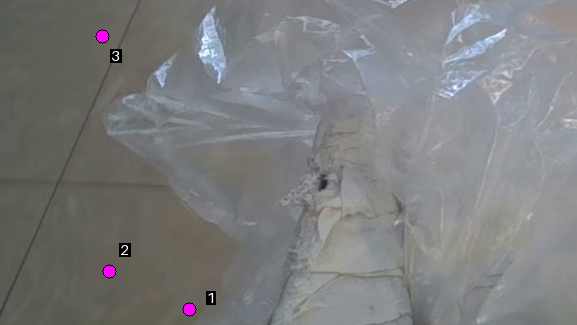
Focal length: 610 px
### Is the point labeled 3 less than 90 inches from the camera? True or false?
true

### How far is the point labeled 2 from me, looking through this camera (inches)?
34 inches

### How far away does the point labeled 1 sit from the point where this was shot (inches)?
32 inches

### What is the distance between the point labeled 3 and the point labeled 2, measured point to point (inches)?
21 inches

